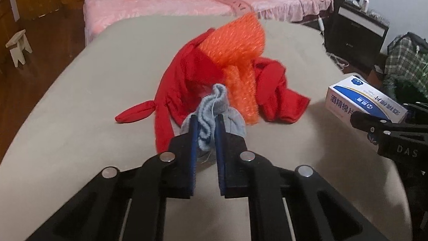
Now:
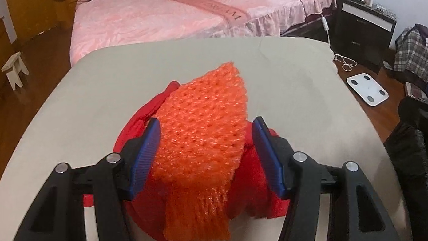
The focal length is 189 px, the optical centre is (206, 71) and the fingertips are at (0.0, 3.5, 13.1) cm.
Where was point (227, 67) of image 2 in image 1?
[251, 16]
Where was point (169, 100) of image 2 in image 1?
[209, 37]
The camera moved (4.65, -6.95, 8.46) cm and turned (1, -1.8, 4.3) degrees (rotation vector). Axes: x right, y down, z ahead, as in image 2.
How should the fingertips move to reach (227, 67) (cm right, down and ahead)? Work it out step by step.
In image 1: (251, 16)
Lens distortion: too large to triangulate
Depth by eye ≈ 14.7 cm
Right of the camera = (x − centre x) × depth ÷ focal length = (227 − 206) × 14.7 ÷ 189 = 1.6 cm
Down from the camera = (y − centre y) × depth ÷ focal length = (67 − 71) × 14.7 ÷ 189 = -0.3 cm
Offset = (right, down, depth) − fingertips = (1.6, -0.3, 14.7) − (0.0, 3.5, 13.1) = (1.6, -3.8, 1.6) cm
Between the fingers? no
